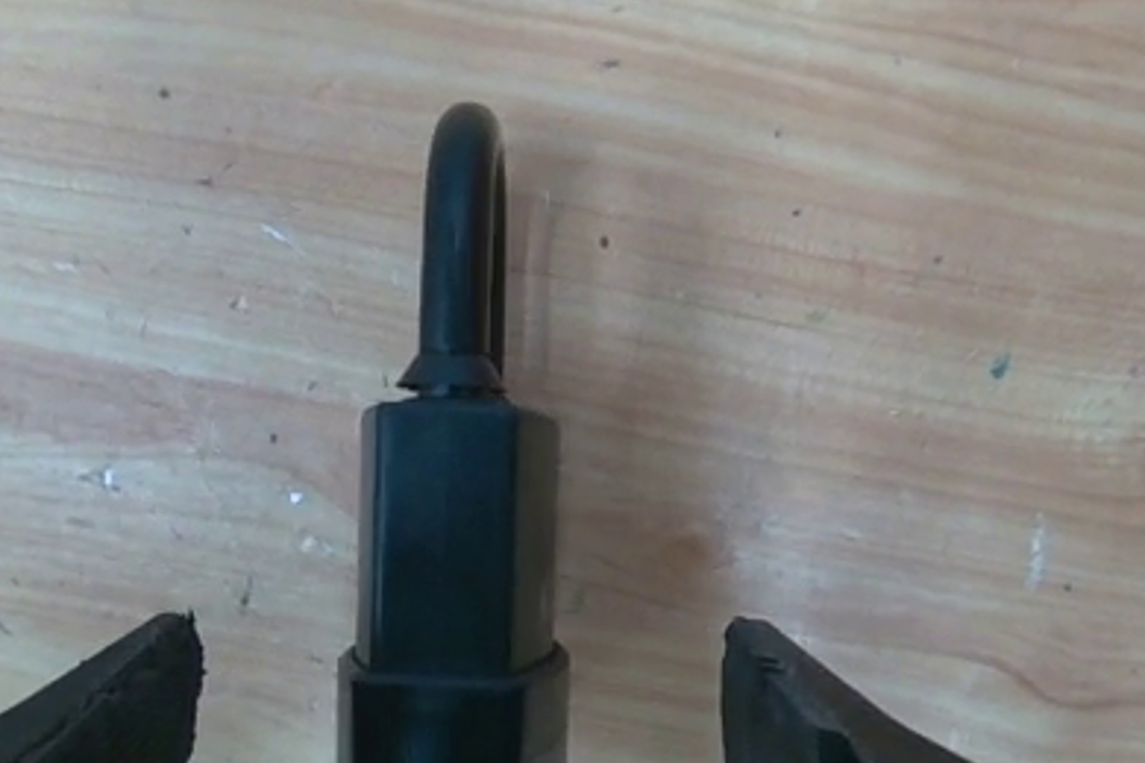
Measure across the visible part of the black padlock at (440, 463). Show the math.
Actual size ≈ 2.3 cm
Edge pixels: (365, 463), (556, 463)
Size in the image = 556 - 365 = 191 px
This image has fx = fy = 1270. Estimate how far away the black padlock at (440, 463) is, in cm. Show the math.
Distance = focal length * actual size / size in the image = 1270 * 2.3 / 191 = 15.3 cm
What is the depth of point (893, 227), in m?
0.191
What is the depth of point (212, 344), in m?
0.195
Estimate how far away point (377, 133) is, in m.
0.192
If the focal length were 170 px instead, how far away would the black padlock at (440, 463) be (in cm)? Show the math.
Distance = focal length * actual size / size in the image = 170 * 2.3 / 191 = 2.0 cm
